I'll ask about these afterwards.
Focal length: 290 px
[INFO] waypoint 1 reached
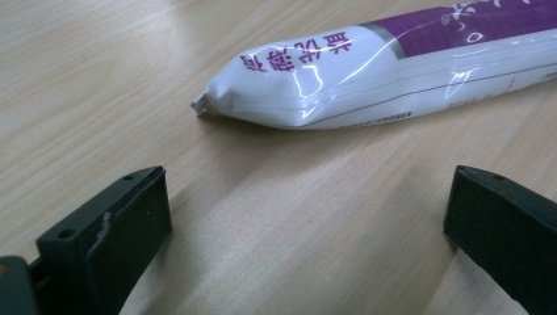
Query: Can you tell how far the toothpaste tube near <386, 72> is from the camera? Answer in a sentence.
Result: That's 3.8 inches.
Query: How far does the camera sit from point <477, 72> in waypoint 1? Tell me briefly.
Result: 4.1 inches from the camera.
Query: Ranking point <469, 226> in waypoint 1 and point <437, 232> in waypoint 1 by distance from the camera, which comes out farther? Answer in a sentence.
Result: Point <437, 232> in waypoint 1, it's more distant.
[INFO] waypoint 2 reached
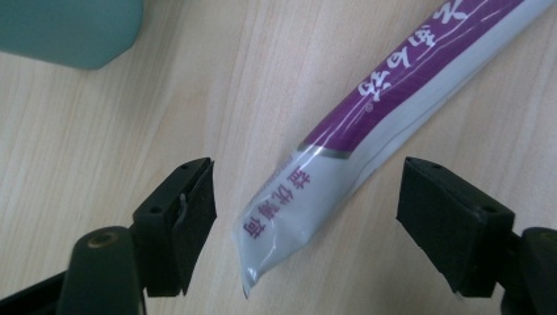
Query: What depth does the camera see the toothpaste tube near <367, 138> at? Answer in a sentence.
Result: I'd estimate 4.7 inches.
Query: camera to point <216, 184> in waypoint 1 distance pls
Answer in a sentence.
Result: Its depth is about 4.1 inches.
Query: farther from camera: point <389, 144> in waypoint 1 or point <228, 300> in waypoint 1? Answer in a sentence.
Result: It's point <389, 144> in waypoint 1.
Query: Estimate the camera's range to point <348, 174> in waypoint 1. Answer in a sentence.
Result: It's 4.2 inches away.
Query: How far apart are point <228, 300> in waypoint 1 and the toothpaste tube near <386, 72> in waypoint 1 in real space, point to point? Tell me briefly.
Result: Roughly 3.5 inches in a straight line.
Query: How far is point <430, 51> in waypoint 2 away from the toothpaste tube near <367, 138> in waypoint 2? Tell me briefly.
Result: Just about 1.6 inches.
